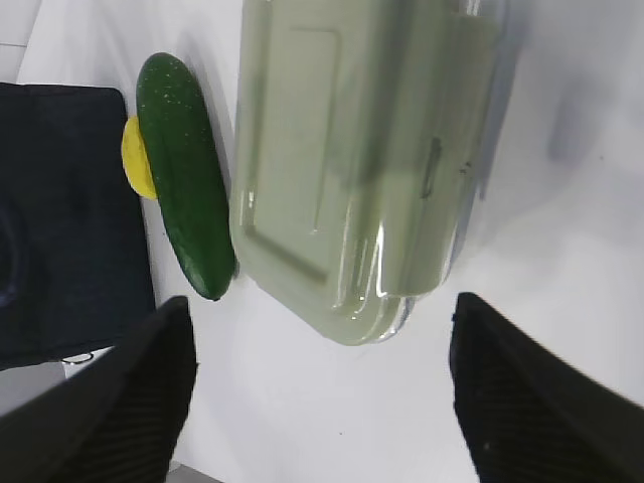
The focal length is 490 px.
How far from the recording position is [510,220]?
18.2 centimetres

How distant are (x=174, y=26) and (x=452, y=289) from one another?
29.3cm

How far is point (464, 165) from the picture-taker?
15.9 cm

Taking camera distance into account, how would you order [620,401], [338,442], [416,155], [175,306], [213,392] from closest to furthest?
[620,401] → [175,306] → [416,155] → [338,442] → [213,392]

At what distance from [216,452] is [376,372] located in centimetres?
22.6

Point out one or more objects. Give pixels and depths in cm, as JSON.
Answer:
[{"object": "lunch box", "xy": [352, 162], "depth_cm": 15.6}, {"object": "cucumber", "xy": [183, 185], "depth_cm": 31.9}]

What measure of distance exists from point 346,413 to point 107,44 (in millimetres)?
421

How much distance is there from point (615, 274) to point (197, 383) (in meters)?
0.351

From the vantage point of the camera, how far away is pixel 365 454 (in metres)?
0.263

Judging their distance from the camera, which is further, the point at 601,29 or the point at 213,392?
the point at 213,392

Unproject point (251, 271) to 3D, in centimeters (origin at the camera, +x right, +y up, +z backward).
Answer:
(-3.2, -2.1, -21.5)

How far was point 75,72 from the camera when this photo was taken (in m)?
0.583

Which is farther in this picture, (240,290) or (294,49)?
(240,290)

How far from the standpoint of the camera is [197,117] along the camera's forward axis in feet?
1.091

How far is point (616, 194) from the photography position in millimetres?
154

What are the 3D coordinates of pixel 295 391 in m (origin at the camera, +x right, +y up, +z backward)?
(-0.018, -0.105, -0.307)

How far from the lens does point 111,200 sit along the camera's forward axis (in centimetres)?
44.4

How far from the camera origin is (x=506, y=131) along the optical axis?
0.588 feet
